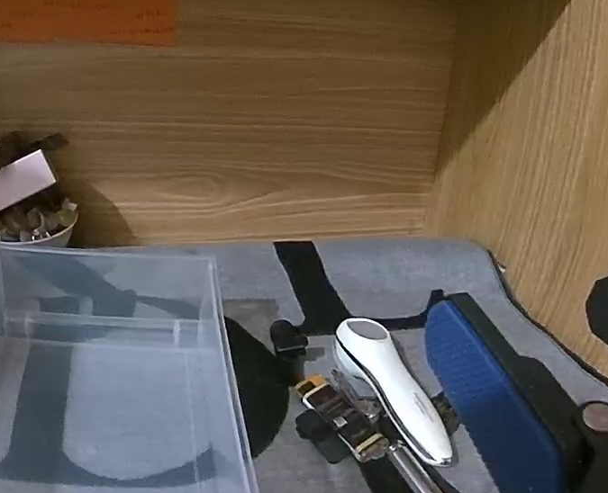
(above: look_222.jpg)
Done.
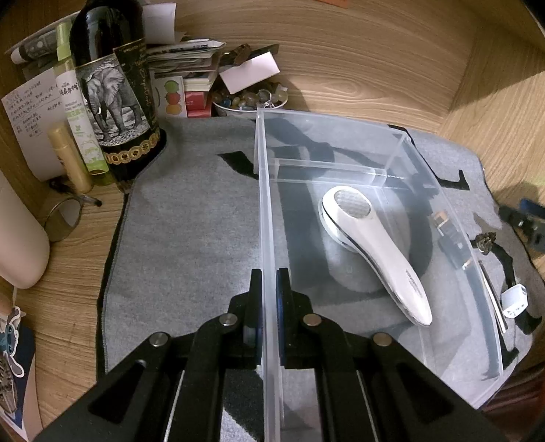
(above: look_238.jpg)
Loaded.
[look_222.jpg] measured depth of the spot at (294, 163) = 597 millimeters.
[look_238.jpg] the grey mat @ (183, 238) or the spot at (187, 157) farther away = The spot at (187, 157).
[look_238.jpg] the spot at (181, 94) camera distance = 215 millimeters.
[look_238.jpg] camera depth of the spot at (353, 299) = 168 millimeters.
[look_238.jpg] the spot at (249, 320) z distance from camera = 77 millimeters.
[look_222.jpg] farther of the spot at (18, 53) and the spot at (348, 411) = The spot at (18, 53).
